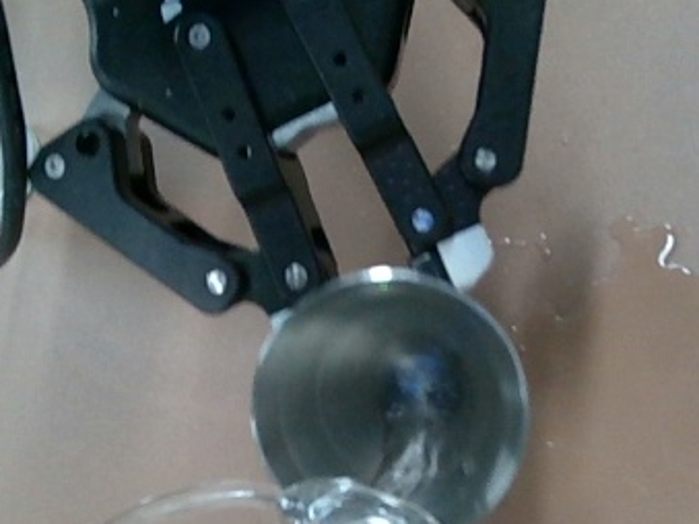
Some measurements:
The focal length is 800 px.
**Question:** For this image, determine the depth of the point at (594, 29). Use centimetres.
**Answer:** 30.2 cm

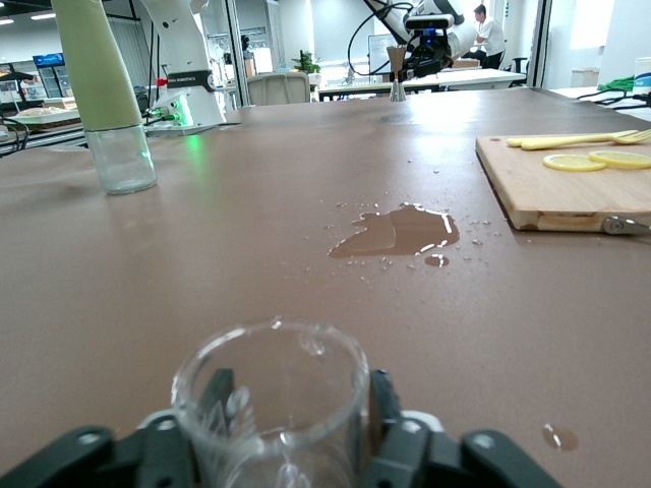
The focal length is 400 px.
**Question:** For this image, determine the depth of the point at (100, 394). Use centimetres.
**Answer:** 18.2 cm

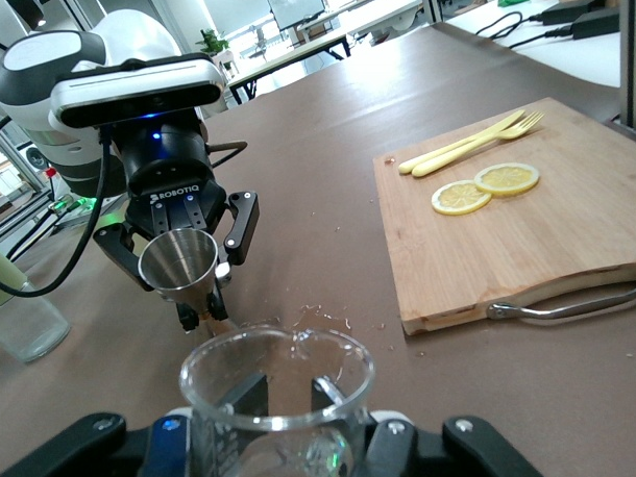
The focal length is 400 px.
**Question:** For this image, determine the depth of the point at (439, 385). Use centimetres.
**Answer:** 26.0 cm

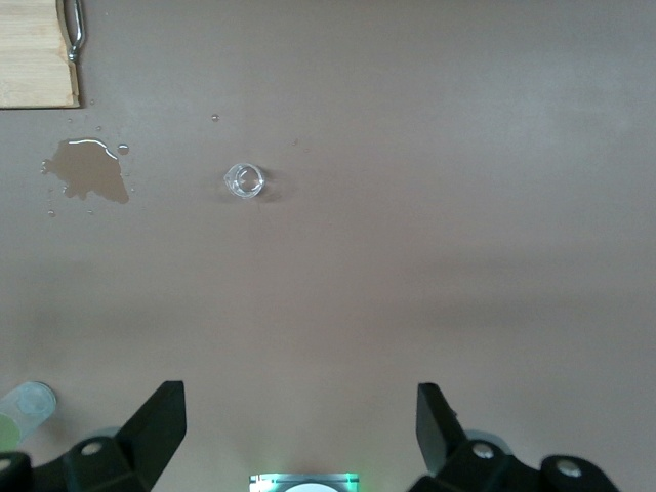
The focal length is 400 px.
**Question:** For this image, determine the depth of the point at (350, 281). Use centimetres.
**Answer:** 63.5 cm

